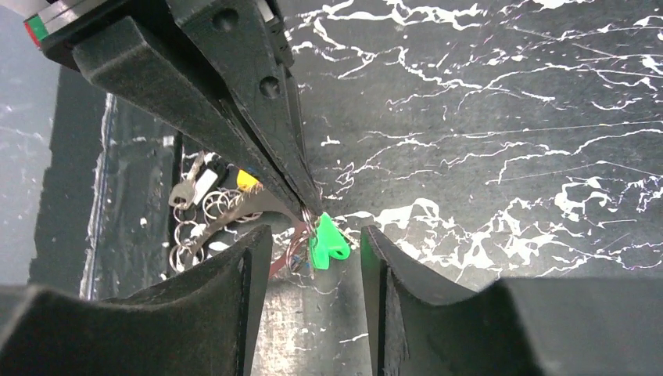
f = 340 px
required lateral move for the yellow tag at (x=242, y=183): Left.
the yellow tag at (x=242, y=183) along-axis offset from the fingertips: 10.5 cm.
